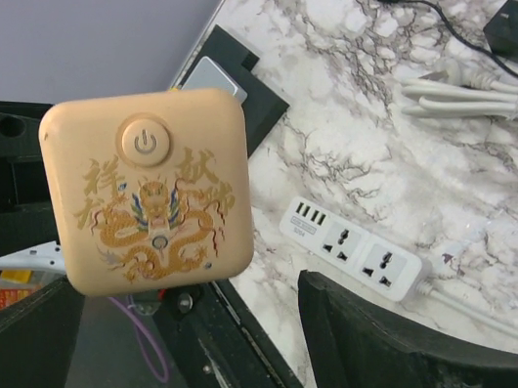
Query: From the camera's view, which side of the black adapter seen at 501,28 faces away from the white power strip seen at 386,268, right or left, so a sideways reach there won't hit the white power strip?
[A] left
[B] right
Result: [B] right
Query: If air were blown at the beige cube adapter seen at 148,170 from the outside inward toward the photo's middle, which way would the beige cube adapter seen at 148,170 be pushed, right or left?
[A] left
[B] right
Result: [B] right
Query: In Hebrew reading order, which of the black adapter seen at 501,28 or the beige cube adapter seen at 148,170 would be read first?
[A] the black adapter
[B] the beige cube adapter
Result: [A] the black adapter
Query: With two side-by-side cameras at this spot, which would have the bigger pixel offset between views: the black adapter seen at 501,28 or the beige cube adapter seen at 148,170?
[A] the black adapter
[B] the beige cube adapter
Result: [B] the beige cube adapter
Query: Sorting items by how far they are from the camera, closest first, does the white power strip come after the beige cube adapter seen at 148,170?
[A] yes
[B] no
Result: [A] yes
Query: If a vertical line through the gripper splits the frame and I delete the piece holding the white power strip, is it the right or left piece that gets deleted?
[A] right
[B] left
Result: [A] right
